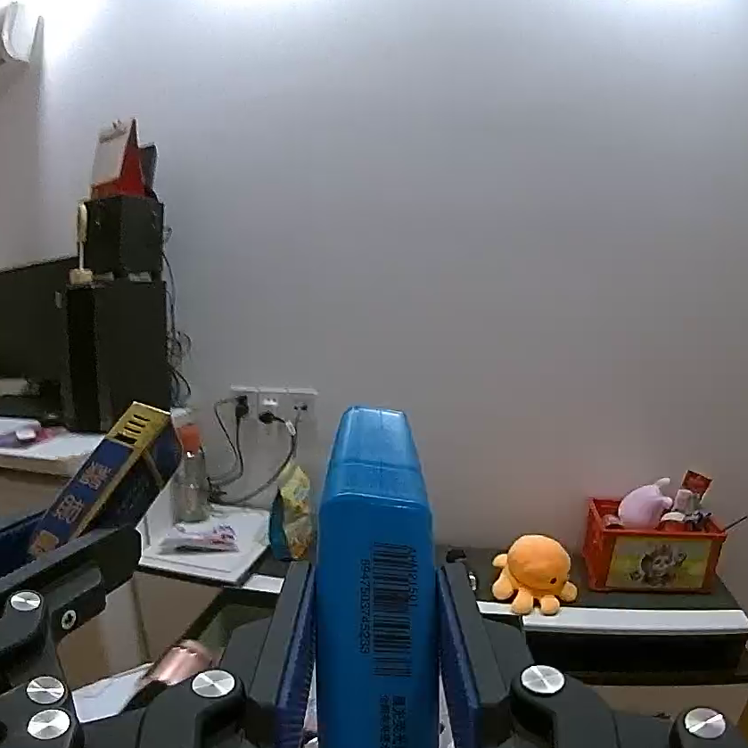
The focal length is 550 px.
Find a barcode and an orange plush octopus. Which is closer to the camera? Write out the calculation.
Barcode: at (378, 617), depth ≈ 10.4 cm
Orange plush octopus: at (532, 566), depth ≈ 110.2 cm
Compare the depths: 10.4 < 110.2
Answer: barcode
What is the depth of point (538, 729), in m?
0.072
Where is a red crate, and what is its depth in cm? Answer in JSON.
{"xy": [655, 554], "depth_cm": 111.8}
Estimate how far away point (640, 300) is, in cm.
119.7
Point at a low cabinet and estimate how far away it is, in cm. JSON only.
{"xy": [634, 620], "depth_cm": 102.7}
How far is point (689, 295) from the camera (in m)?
1.167
